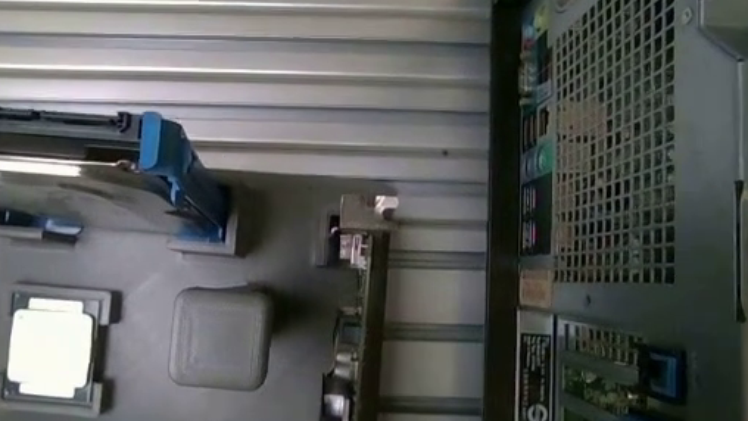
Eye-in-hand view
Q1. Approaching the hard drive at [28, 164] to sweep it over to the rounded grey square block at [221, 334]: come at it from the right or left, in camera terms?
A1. left

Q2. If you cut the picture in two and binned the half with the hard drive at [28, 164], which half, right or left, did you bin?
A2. left

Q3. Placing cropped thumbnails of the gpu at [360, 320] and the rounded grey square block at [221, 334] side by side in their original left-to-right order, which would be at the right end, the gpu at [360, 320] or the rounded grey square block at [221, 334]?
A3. the gpu

